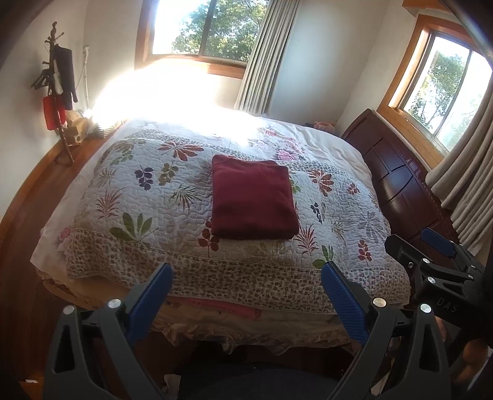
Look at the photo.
Q1. From this photo, how wide is the neat rectangle located at (253, 200)?
[1] 9.2 in [2] 4.4 in [3] 38.9 in [4] 18.9 in
A1. 1

